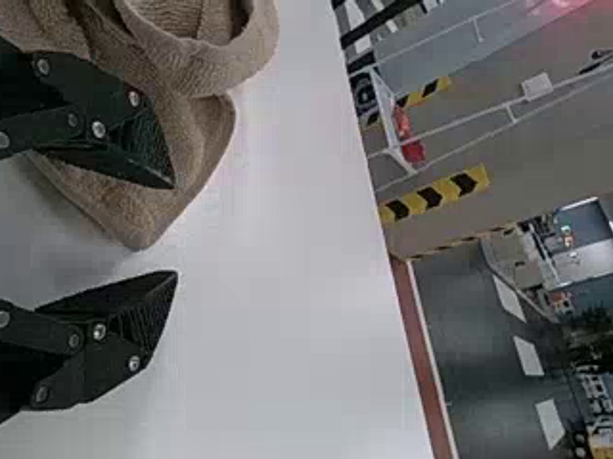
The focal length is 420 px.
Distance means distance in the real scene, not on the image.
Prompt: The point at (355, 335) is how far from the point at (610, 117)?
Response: About 2.00 metres

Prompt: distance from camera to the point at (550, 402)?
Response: About 6.65 metres

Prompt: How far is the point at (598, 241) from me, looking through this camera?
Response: About 11.34 metres

